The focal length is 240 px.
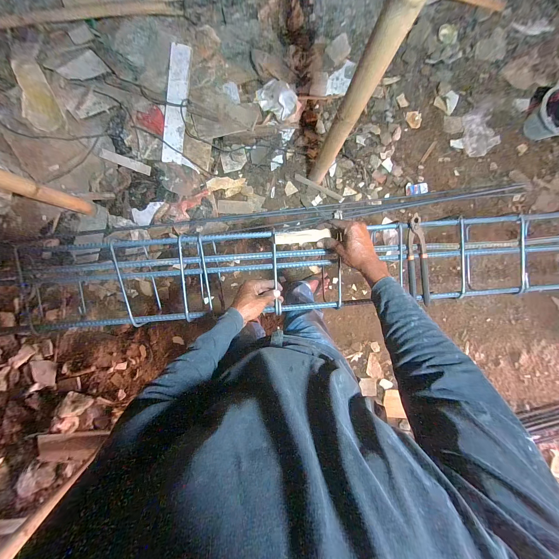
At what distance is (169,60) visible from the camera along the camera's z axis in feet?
3.99

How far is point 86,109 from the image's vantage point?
46.28 inches

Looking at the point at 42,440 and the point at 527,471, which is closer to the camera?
the point at 527,471

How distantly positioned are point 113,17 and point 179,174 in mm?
861

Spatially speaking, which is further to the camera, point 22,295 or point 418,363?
point 22,295

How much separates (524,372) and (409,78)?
5.713ft

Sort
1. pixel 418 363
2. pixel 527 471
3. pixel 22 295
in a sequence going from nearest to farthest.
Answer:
1. pixel 527 471
2. pixel 418 363
3. pixel 22 295

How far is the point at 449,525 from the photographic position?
0.18 meters

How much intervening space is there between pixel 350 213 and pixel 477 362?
107.4 centimetres

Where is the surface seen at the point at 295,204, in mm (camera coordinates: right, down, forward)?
(88, -426, 1346)

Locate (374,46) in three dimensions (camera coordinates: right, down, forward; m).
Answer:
(0.232, -0.569, 0.581)

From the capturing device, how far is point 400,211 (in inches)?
52.26

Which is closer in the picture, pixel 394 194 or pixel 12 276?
pixel 394 194

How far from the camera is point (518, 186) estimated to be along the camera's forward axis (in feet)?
4.19

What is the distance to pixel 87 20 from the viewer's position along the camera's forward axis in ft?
3.97

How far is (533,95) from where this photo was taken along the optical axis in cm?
134.2

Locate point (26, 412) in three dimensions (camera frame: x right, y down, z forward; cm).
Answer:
(-142.7, 75.0, 134.2)

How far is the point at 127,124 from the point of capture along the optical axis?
1.19 metres

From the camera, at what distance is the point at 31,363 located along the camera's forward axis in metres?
1.37

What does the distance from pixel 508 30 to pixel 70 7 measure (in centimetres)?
236.2

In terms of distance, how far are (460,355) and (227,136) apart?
56.84 inches

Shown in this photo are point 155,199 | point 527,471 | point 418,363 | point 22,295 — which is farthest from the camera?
point 22,295

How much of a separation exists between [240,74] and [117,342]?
1660 millimetres
